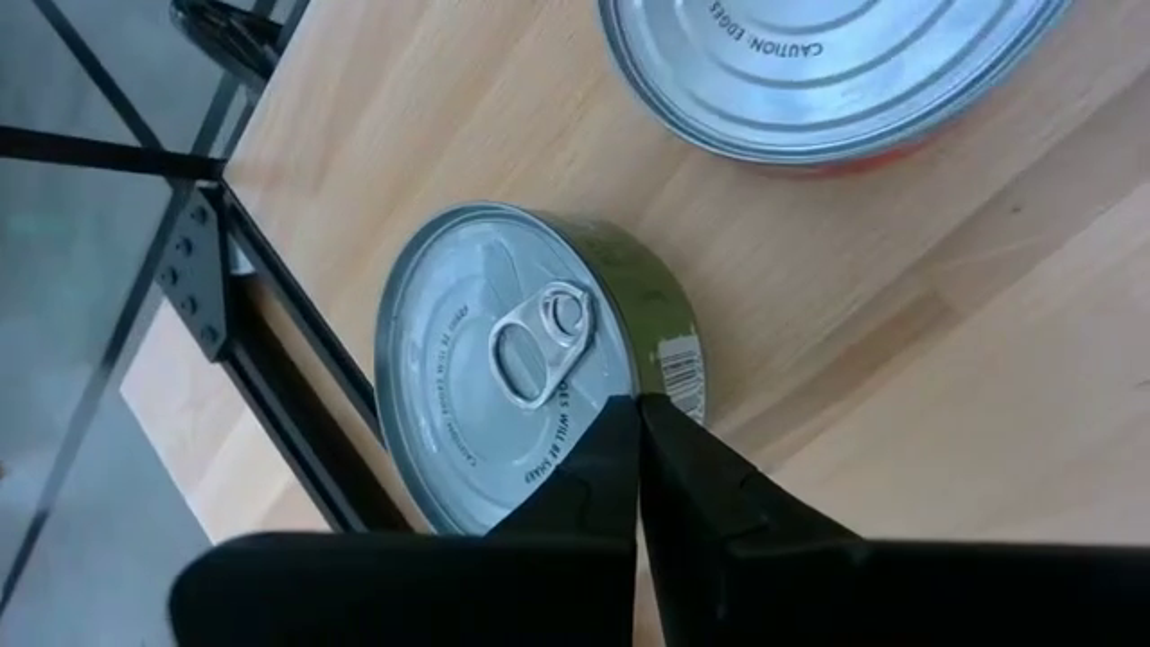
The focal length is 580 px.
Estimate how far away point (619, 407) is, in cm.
10.1
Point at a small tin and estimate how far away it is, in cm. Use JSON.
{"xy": [536, 320], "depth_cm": 13.1}
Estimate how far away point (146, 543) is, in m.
1.991
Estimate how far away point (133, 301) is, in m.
1.856
